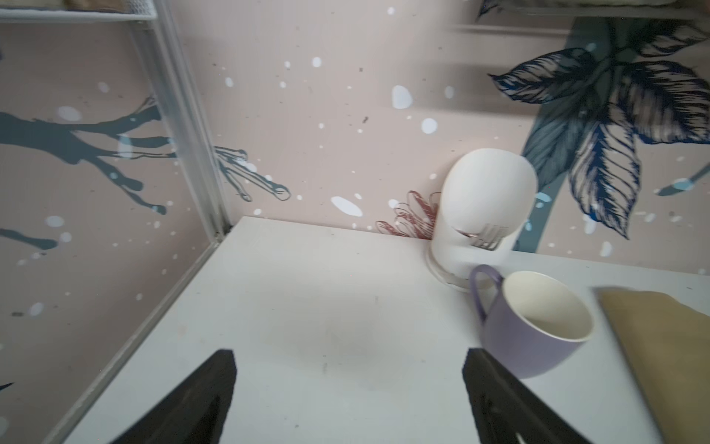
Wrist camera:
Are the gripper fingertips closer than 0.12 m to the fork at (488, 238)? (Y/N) N
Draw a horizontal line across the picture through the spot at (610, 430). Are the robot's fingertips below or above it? above
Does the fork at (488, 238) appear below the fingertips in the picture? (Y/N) N
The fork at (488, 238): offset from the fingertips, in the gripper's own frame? 0.156 m right; 0.059 m down; 0.179 m forward
